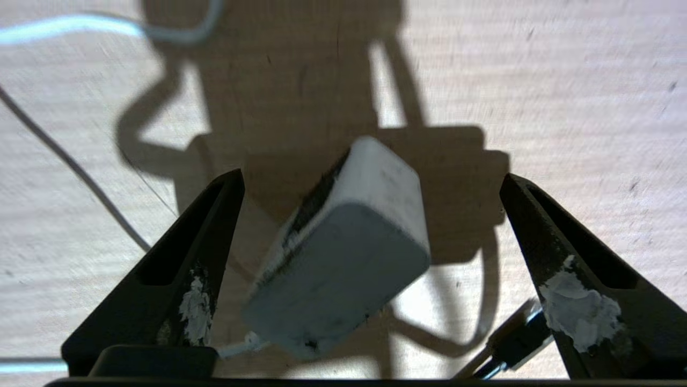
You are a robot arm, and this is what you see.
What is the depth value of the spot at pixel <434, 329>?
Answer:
6.1 inches.
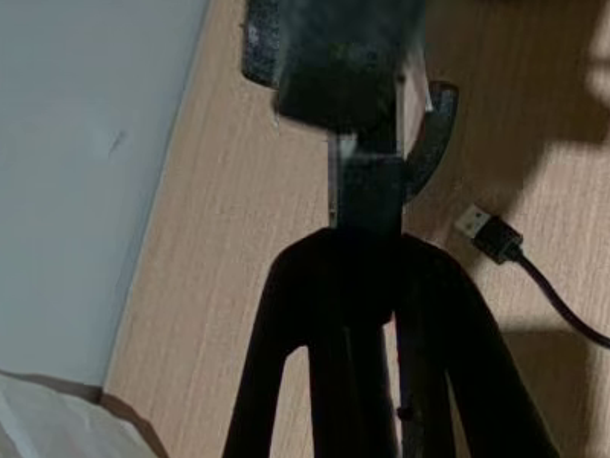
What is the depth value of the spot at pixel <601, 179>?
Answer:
16.6 inches.
